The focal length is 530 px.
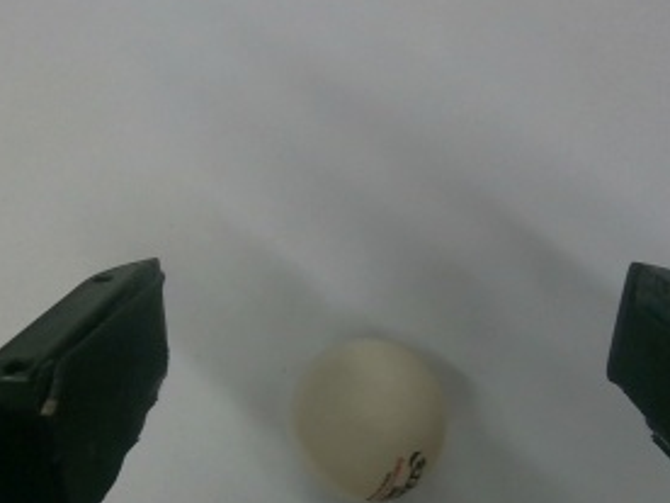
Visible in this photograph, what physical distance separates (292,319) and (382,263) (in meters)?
0.033

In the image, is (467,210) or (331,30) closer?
(467,210)

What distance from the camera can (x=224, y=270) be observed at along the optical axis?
0.169m

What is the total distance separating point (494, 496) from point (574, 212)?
0.092m

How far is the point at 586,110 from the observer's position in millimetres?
183

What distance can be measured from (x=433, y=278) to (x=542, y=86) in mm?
81

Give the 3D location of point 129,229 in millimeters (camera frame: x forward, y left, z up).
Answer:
(174, 68, 7)

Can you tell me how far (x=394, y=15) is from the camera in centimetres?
19.7

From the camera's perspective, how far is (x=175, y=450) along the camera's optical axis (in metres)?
0.153

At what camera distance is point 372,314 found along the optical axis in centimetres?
16.4

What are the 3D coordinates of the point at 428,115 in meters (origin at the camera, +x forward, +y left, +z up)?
(0.184, -0.033, 0.047)

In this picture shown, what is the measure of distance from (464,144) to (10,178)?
0.156m

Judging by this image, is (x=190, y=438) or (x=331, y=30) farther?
(x=331, y=30)

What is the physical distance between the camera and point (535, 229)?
17.1 cm

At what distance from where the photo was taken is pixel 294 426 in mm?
148

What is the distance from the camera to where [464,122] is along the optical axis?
0.600 ft

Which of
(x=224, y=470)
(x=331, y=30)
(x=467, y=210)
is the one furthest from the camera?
(x=331, y=30)

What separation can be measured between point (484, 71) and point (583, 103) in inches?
1.42

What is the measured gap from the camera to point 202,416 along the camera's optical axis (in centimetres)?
15.6

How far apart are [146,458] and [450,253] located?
0.111 m

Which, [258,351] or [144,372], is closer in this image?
[144,372]

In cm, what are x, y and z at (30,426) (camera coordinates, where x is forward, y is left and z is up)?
(6.1, 3.6, -2.1)

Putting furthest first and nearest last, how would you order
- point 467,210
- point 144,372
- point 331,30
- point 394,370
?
point 331,30, point 467,210, point 394,370, point 144,372
